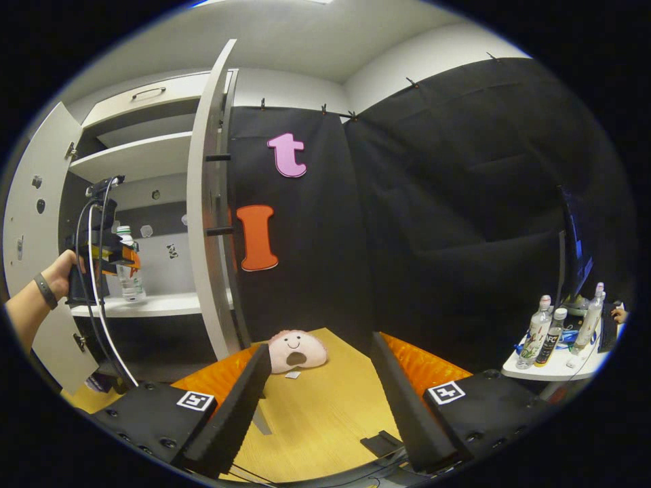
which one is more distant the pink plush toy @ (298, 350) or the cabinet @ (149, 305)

The pink plush toy.

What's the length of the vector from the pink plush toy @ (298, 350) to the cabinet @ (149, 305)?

53.8 cm.

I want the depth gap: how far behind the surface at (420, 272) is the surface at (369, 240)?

20.6 cm.

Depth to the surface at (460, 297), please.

73.2 cm.

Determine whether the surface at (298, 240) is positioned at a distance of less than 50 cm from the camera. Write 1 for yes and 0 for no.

0

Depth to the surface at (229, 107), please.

40.3 cm.

